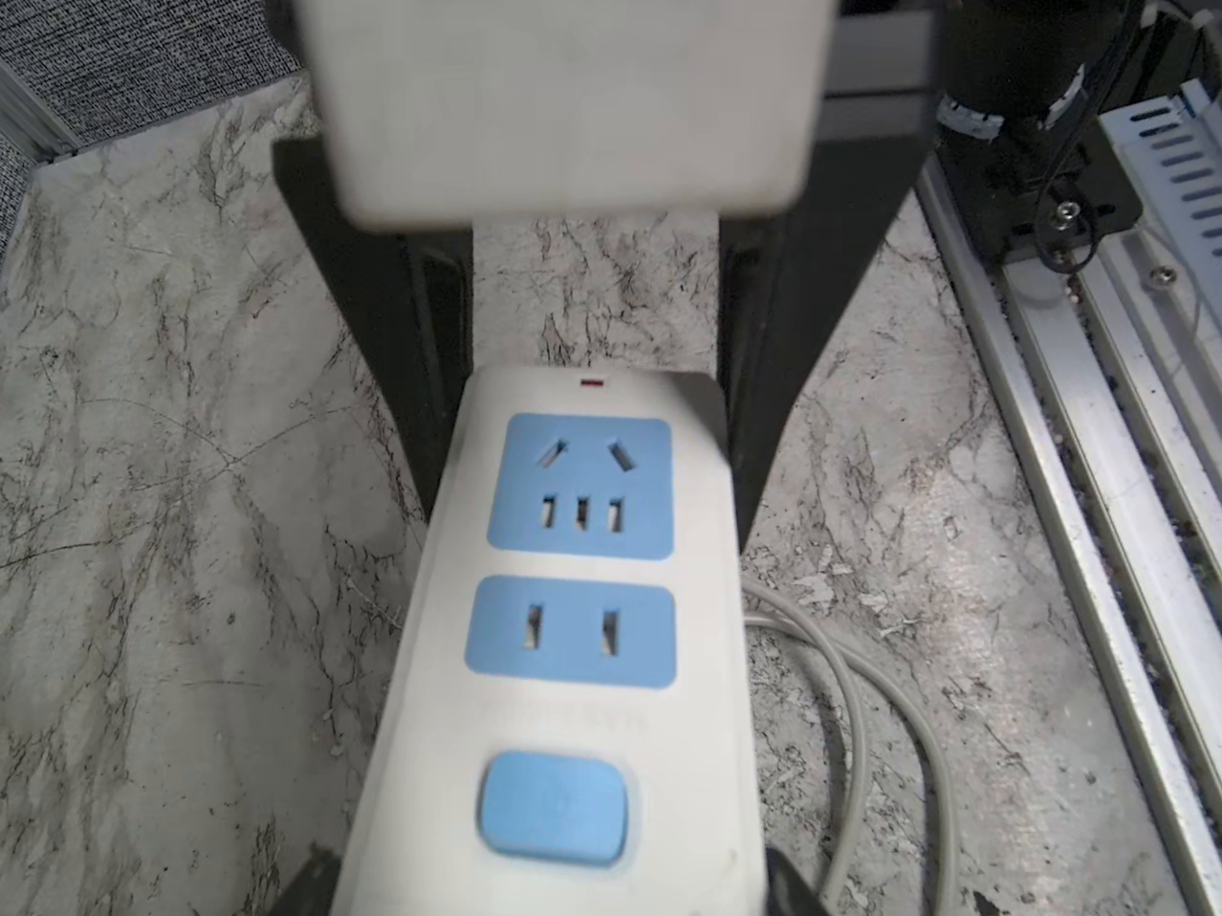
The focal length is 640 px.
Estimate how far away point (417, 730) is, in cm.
8.9
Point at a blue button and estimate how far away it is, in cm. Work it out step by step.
Pixel: (552, 802)
Edge pixels: (480, 799), (626, 816)
Span in the image = √((626 - 480)² + (816 - 799)²) = 147 px
Actual span ≈ 1.9 cm
Depth = focal length × actual span / span in the image = 640 × 1.9 / 147 = 8.3 cm
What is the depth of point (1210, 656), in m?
0.253
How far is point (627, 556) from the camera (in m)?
0.105
